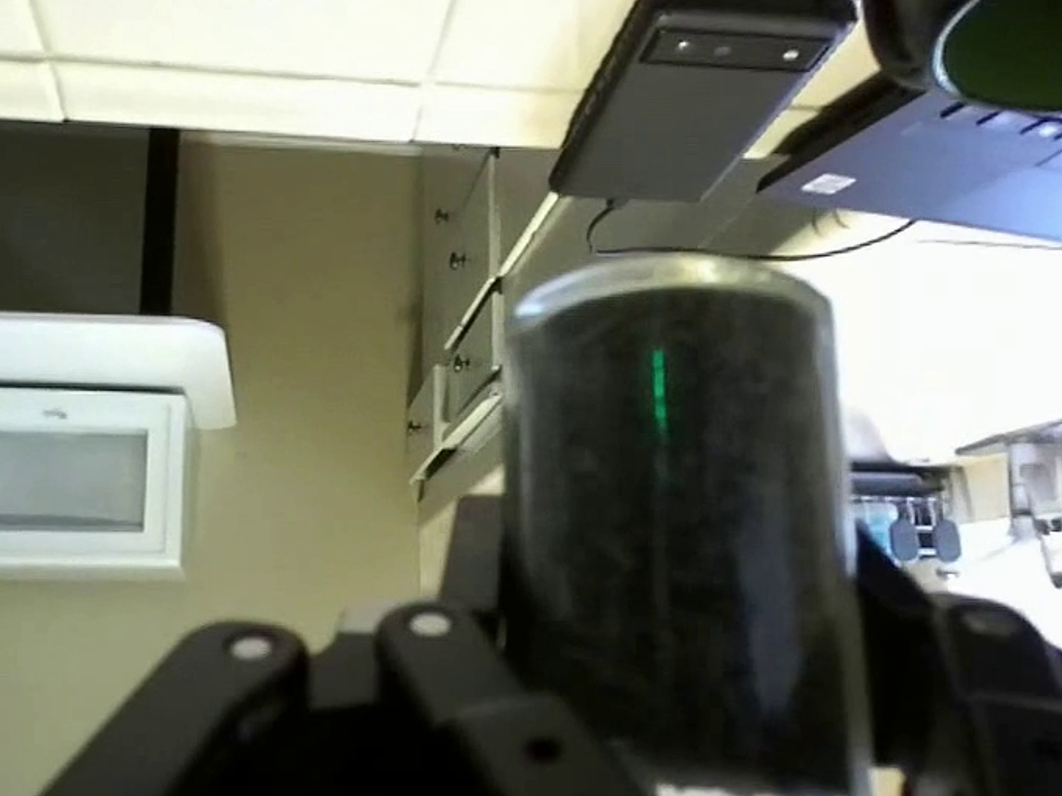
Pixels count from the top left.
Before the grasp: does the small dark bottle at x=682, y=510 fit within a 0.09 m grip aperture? Yes.
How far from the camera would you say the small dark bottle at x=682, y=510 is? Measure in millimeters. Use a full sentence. The distance between the lens and the small dark bottle at x=682, y=510 is 131 mm.
